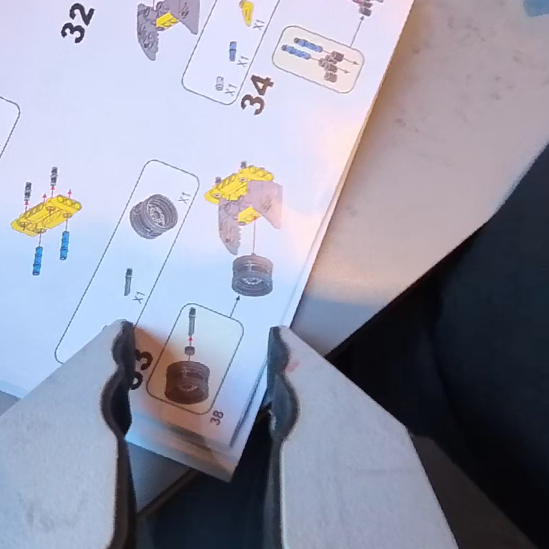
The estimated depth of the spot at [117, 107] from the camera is 17 centimetres.
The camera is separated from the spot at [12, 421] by 9 centimetres.
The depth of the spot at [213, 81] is 17 centimetres.
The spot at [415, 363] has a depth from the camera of 17 centimetres.
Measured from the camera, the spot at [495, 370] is 15 centimetres away.
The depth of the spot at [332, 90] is 18 centimetres.
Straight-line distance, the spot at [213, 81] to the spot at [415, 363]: 11 centimetres.
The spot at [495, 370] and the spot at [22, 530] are 13 centimetres apart.
